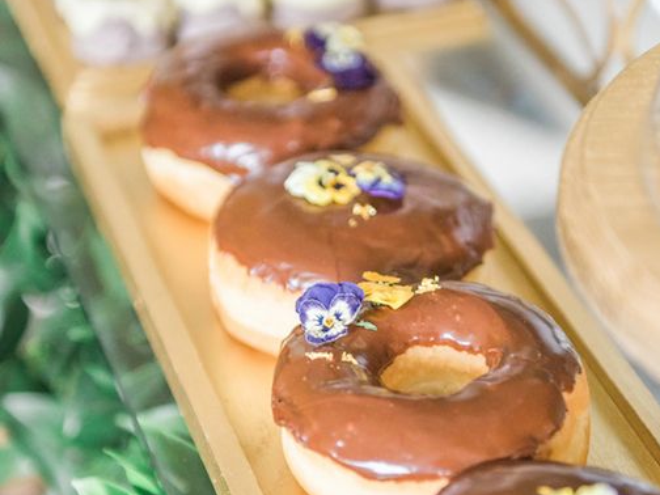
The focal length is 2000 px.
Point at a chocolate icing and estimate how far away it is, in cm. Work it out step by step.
Location: (417, 422)
Edges: (275, 411), (579, 364)
Size in pixels = sqrt((579 - 275)^2 + (411 - 364)^2) = 308 px
True size ≈ 9.0 cm
Depth = focal length * true size / size in pixels = 2000 * 9.0 / 308 = 58.4 cm
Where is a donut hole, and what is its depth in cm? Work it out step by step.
Location: (432, 371)
Edges: (381, 376), (487, 364)
Size in pixels = sqrt((487 - 381)^2 + (376 - 364)^2) = 107 px
True size ≈ 3.3 cm
Depth = focal length * true size / size in pixels = 2000 * 3.3 / 107 = 61.7 cm
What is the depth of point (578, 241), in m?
0.465
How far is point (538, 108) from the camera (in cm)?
83.2
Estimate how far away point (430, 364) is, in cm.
61.8
